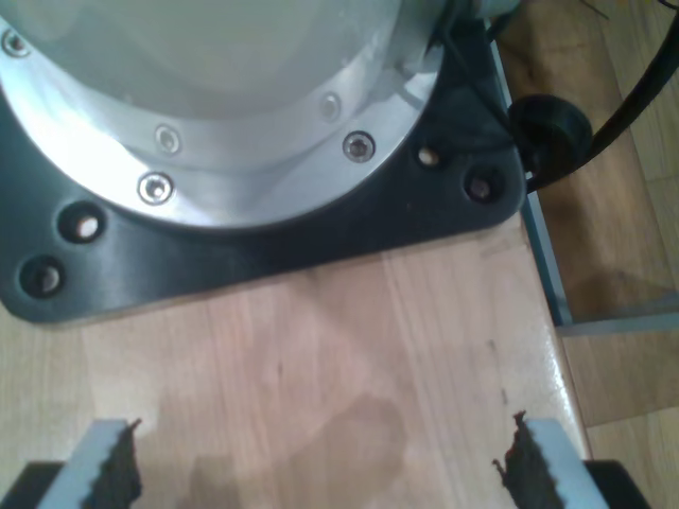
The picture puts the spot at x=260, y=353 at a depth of 7.1 inches.
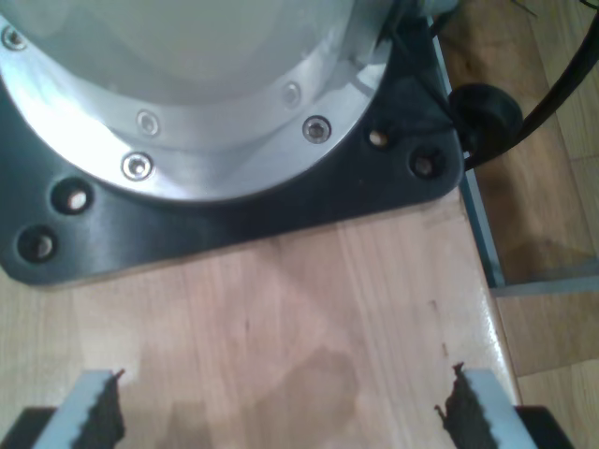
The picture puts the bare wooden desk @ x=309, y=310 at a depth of 7.1 inches.
